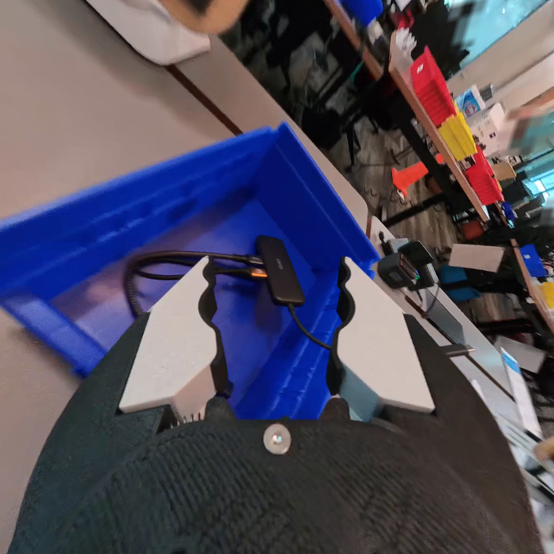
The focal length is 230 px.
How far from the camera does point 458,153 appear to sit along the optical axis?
1.456 metres

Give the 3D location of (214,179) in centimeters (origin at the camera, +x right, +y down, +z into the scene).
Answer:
(-6.4, -10.1, 23.8)

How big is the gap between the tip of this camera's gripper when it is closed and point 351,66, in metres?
1.557

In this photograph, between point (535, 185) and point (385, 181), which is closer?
point (385, 181)

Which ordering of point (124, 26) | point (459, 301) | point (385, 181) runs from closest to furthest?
point (124, 26) < point (385, 181) < point (459, 301)

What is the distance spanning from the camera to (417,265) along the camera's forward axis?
0.537 meters

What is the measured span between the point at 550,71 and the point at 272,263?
8214mm

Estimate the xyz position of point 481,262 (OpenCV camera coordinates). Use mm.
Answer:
(2296, -164, 2614)

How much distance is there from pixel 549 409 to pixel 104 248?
5.814 m

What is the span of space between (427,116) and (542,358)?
3.267m

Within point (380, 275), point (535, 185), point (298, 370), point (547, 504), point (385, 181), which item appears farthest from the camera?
point (535, 185)

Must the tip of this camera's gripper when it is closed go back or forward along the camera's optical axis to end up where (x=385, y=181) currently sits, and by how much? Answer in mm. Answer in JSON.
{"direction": "forward", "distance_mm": 2689}

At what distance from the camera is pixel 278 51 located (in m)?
1.625

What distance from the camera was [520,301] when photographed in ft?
7.489

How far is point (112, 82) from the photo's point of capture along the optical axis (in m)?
0.265

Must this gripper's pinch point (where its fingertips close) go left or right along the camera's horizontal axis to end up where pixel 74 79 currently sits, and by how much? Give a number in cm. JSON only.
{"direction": "left", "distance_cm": 21.0}

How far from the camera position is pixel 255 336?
0.913ft

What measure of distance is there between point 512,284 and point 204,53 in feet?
11.642

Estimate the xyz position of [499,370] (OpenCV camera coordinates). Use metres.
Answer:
(0.841, 0.356, 0.880)

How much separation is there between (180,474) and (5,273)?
0.507 ft

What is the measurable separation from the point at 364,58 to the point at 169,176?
1470 millimetres

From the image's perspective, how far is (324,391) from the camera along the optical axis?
0.192 m

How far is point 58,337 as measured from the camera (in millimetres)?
140

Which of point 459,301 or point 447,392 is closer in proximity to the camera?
point 447,392

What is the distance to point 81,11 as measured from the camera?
0.267 metres

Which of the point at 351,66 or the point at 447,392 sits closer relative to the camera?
the point at 447,392

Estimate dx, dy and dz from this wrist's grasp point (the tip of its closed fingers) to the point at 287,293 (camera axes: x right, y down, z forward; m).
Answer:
(0.011, 0.032, 0.100)
